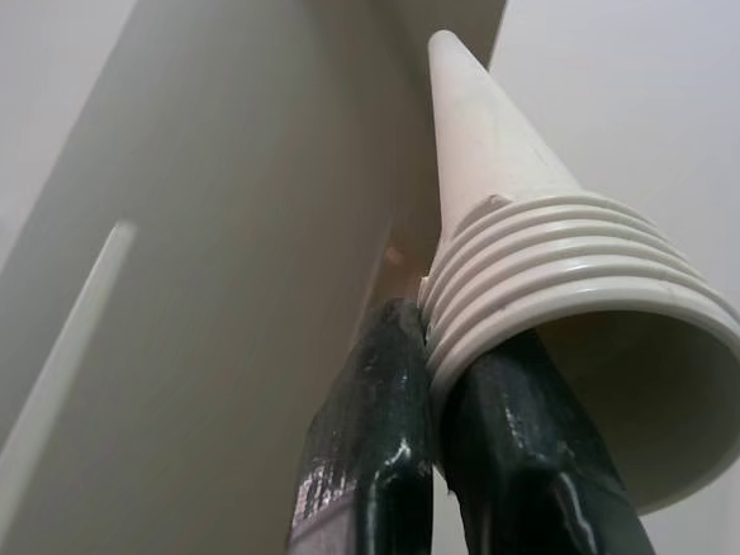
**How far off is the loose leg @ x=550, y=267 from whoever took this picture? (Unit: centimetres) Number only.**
6.5

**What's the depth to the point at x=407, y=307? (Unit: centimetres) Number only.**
7.7

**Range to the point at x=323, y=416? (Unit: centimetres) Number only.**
6.4

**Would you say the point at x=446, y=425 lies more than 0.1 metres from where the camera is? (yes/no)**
no

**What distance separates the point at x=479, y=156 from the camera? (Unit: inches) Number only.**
4.3

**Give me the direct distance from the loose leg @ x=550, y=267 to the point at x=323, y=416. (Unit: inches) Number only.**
1.3

